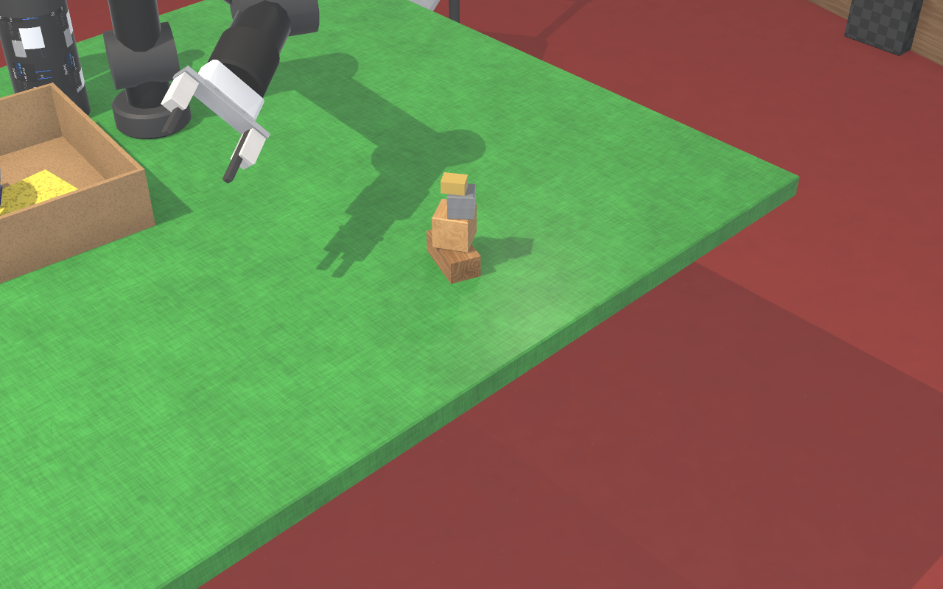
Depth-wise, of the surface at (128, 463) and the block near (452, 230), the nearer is the surface at (128, 463).
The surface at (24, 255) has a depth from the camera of 1.24 meters.
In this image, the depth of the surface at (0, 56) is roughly 3.44 meters.
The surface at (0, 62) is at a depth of 3.40 meters.
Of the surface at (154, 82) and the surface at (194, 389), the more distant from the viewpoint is the surface at (154, 82).
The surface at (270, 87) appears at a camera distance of 1.59 meters.
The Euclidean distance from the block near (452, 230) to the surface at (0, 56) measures 2.69 meters.
